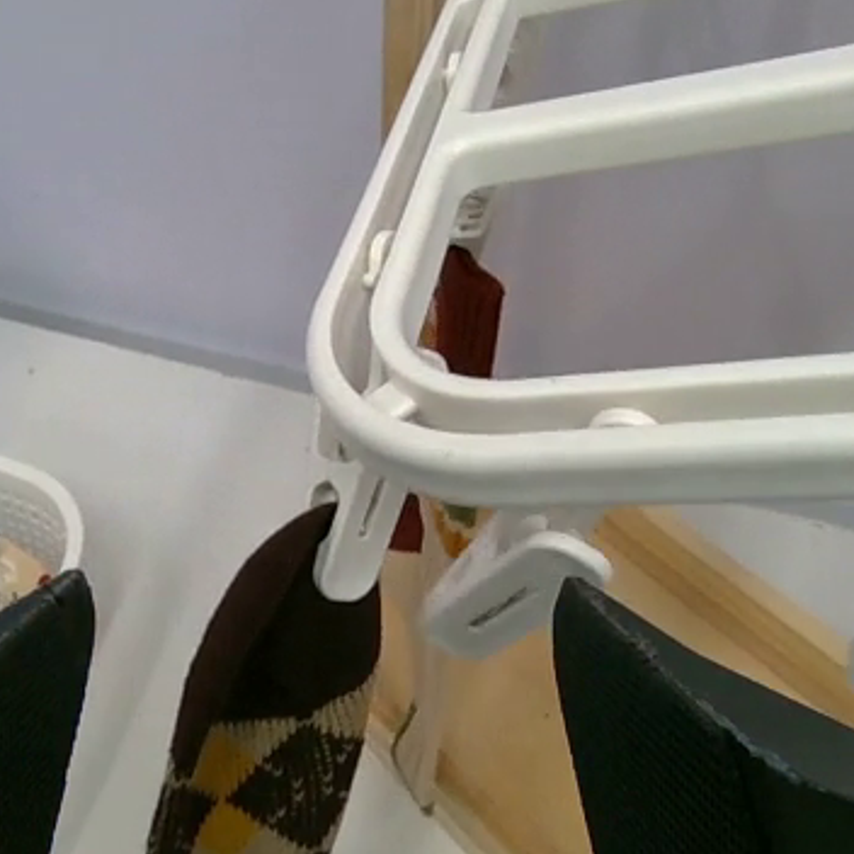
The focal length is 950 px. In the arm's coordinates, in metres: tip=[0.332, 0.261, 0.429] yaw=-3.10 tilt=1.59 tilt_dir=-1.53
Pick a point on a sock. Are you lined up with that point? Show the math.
Sock: at (260, 794)
Spot straight below the gripper: (337, 773)
Gap right in the image ≈ -0.015 m
Gap up in the image ≈ -0.006 m
Image right, in the arm's axes = (cos(yaw), sin(yaw)) = (cos(-3.10), sin(-3.10)) = (-0.999, -0.042)
Image up, in the arm's axes = (-sin(yaw), cos(yaw)) = (0.042, -0.999)
Move = gap right * image right + gap up * image up = -0.015 * (-0.999, -0.042) + (-0.006) * (0.042, -0.999) = (0.015, 0.007) m
Target = tip + move = (0.332, 0.261) + (0.015, 0.007) = (0.347, 0.268) m
Distance to move = sqrt(0.015^2 + 0.007^2) = 0.017 m
Lined up (within 0.02 m)? 0.017 < 0.02, so yes
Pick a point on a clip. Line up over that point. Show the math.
Clip: at (357, 537)
Spot straight below the gripper: (337, 773)
Gap right in the image ≈ 0.006 m
Gap up in the image ≈ 0.027 m
Image right, in the arm's axes = (cos(yaw), sin(yaw)) = (cos(-3.10), sin(-3.10)) = (-0.999, -0.042)
Image up, in the arm's axes = (-sin(yaw), cos(yaw)) = (0.042, -0.999)
Move = gap right * image right + gap up * image up = 0.006 * (-0.999, -0.042) + 0.027 * (0.042, -0.999) = (-0.005, -0.027) m
Target = tip + move = (0.332, 0.261) + (-0.005, -0.027) = (0.327, 0.234) m
Distance to move = sqrt((-0.005)^2 + (-0.027)^2) = 0.027 m
Lined up before moving (within 0.02 m)? 0.027 >= 0.02, so no
